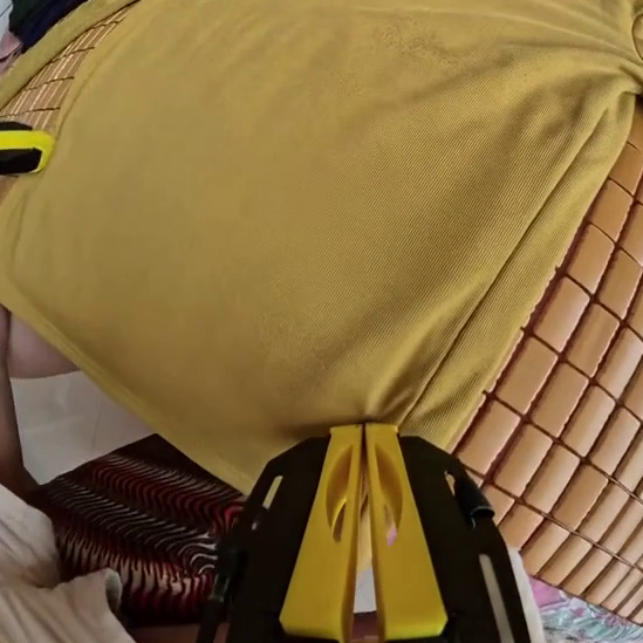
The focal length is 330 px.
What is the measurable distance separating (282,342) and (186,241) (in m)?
0.092

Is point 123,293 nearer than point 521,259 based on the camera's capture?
No

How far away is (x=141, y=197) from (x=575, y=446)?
12.70 inches

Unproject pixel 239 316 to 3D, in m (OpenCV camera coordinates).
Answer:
(-0.046, -0.004, 0.188)

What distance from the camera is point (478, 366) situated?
0.517 feet

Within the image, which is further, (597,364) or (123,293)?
(123,293)

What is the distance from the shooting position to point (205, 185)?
204 mm

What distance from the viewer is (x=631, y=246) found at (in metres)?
0.148

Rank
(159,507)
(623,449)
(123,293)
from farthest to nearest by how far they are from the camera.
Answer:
(159,507)
(123,293)
(623,449)

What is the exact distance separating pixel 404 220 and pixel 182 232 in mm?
134

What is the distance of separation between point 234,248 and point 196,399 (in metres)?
0.093

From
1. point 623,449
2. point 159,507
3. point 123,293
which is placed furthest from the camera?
point 159,507

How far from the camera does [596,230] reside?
15.3 centimetres

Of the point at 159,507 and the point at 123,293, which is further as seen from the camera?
the point at 159,507

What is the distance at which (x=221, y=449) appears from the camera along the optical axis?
19.7cm

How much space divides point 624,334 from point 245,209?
0.770 ft

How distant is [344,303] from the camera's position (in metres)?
0.177

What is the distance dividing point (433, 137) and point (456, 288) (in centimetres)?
9.4

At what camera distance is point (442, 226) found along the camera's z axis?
171mm

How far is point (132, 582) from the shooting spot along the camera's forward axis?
221 mm

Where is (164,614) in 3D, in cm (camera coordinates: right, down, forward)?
(-16.7, 25.9, 20.9)

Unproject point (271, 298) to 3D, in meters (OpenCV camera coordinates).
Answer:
(-0.028, -0.014, 0.185)

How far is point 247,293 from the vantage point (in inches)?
7.43
